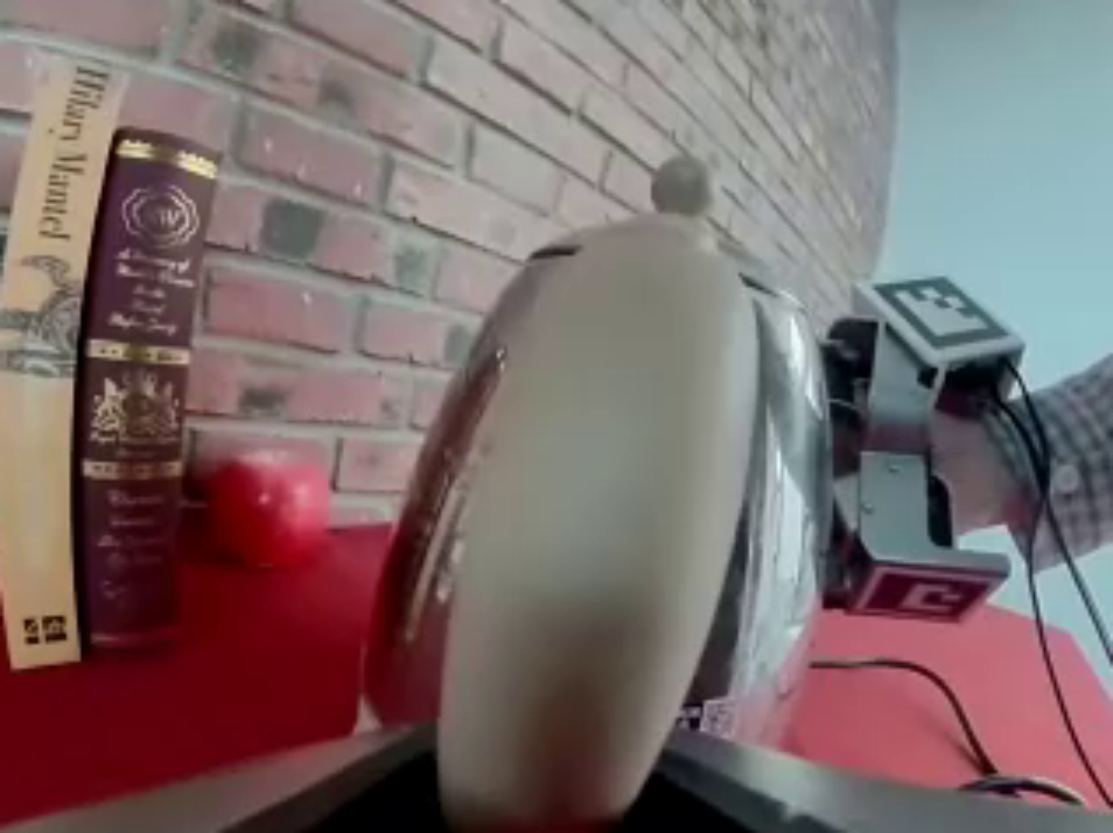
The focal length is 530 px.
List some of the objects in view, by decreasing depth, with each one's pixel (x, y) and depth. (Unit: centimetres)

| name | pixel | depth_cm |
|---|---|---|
| red apple | [264, 509] | 30.8 |
| dark red whisky box | [145, 267] | 17.4 |

